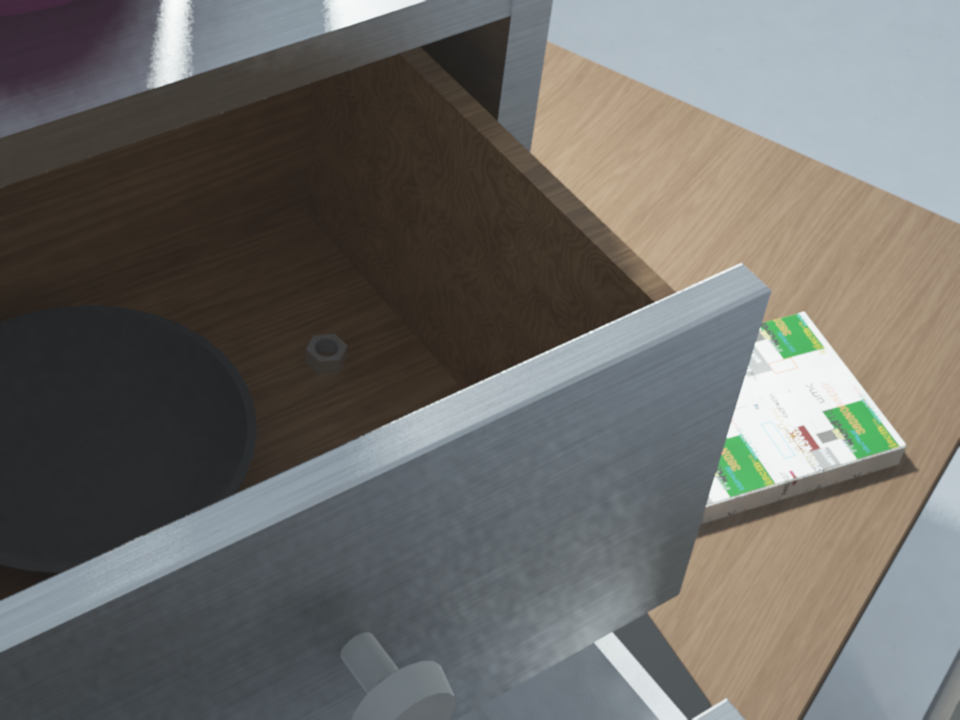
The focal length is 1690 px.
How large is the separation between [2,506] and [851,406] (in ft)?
2.769

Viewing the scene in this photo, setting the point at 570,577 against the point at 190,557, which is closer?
the point at 190,557

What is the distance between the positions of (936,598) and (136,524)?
1.747m

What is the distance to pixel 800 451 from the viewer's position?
1229 millimetres

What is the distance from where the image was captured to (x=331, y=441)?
57.5 centimetres

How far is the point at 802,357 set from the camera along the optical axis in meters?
1.296

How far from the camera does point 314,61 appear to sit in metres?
0.480

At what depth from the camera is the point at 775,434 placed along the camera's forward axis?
123.8 centimetres

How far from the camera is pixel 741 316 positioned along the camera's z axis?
1.465ft

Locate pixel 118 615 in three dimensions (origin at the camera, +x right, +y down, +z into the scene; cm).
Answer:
(-7.8, 5.5, 36.6)

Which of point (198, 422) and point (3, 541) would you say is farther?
point (198, 422)

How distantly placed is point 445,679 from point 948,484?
194.2cm

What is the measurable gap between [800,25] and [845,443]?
1873 millimetres

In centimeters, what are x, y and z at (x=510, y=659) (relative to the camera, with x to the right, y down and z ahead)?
(0.9, 8.9, 50.1)

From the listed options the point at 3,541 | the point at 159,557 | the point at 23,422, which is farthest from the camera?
the point at 23,422

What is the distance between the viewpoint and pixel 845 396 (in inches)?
50.05

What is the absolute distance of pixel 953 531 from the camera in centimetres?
220.5
